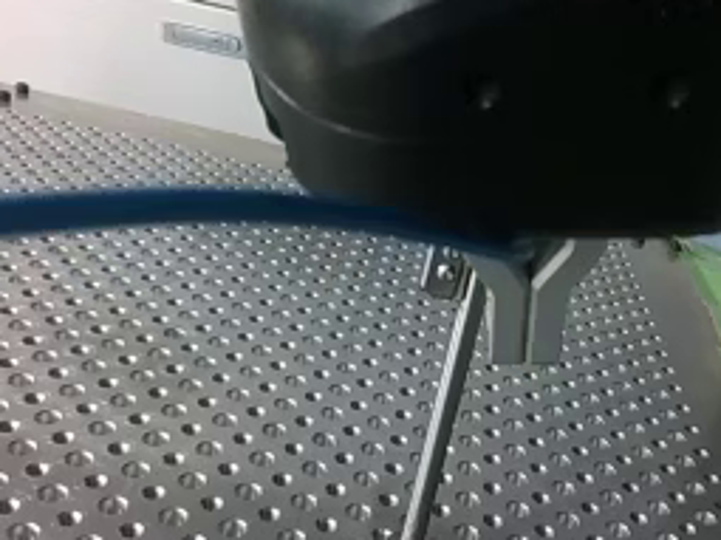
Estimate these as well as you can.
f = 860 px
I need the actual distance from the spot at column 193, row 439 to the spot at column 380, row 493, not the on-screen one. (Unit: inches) 3
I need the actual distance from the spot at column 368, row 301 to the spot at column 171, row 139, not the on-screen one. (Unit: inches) 11
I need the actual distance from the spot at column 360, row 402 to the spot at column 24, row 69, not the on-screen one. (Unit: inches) 39
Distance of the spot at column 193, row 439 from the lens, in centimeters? 34
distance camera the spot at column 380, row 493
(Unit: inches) 13
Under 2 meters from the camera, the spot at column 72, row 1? yes
